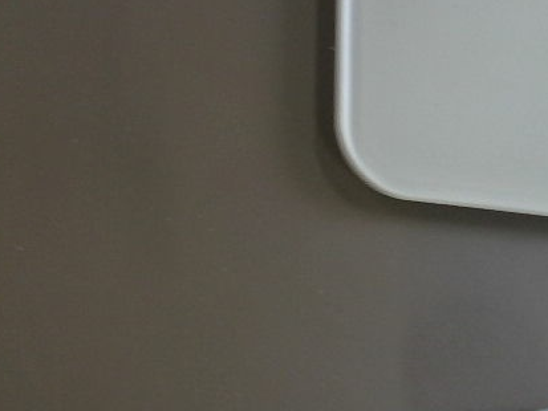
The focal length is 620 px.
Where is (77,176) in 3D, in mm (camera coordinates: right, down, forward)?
(-86, -12, 268)

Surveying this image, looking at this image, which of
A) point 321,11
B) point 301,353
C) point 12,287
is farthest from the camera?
point 321,11

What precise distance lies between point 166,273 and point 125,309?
0.023m

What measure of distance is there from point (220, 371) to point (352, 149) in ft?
0.393

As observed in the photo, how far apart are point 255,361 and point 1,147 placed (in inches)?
5.70

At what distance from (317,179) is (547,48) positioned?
14.5 centimetres

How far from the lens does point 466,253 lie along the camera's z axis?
304 millimetres

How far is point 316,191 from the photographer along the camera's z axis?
291mm

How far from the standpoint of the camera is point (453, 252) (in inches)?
11.93

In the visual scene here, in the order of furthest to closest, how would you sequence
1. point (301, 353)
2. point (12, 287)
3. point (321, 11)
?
point (321, 11) > point (301, 353) > point (12, 287)

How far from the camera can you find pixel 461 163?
0.308 m

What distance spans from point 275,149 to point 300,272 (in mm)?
59

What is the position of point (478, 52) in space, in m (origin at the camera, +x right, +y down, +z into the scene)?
(0.104, -0.078, 0.317)

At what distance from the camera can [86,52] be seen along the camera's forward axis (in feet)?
0.903

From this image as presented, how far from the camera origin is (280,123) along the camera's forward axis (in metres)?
0.291

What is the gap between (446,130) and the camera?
0.308 meters

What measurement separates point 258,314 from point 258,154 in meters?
0.074

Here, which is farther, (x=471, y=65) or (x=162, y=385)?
(x=471, y=65)

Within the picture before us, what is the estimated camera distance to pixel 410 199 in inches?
11.63

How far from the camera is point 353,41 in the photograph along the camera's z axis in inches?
11.90

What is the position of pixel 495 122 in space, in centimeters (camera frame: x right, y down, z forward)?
(11.2, -4.2, 31.5)

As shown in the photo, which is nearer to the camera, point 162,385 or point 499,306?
point 162,385

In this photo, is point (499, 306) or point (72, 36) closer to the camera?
point (72, 36)
